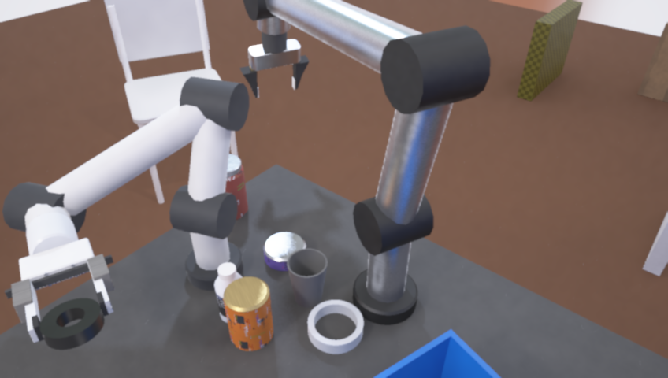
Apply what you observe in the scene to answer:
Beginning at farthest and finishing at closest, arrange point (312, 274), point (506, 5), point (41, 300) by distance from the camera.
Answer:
point (506, 5) > point (41, 300) > point (312, 274)

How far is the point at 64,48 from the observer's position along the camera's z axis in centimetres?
394.3

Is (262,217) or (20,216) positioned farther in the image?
(262,217)

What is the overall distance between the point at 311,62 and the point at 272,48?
280.1cm

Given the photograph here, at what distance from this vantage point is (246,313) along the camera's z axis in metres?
0.78

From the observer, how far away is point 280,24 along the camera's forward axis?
0.99 m

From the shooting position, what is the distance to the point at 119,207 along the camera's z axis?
237.8 cm

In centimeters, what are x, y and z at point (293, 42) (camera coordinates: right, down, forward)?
(-8.8, -31.6, 108.5)

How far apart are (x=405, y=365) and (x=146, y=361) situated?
434mm

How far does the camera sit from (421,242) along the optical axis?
106.4cm

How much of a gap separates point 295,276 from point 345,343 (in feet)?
0.46

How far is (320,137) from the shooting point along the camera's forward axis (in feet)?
9.53

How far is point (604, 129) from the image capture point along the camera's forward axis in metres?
3.00

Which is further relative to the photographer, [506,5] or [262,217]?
[506,5]

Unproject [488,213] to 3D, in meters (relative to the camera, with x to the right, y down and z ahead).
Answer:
(0.727, 0.113, 2.369)

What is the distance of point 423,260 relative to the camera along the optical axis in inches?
40.27

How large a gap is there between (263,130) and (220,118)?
215.2 cm

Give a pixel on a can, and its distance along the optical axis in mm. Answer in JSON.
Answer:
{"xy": [281, 249], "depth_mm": 995}
